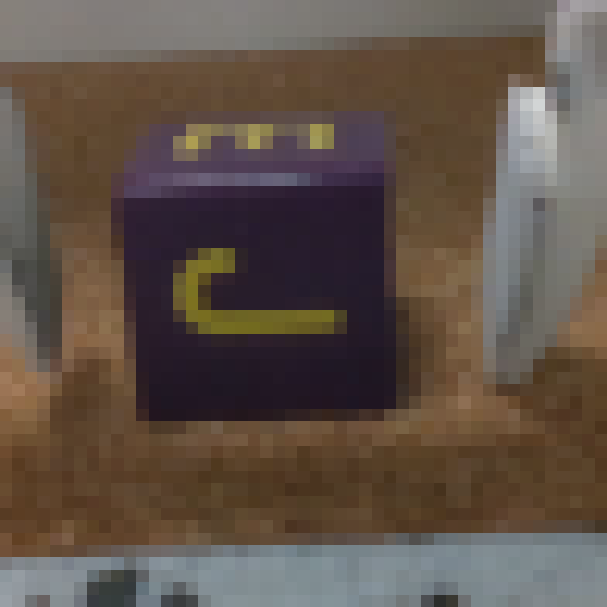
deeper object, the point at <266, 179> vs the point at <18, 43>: The point at <18, 43>.
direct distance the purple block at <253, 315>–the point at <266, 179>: 1.8 cm.
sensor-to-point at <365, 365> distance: 16.4 cm.
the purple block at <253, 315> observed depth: 16.2 cm.
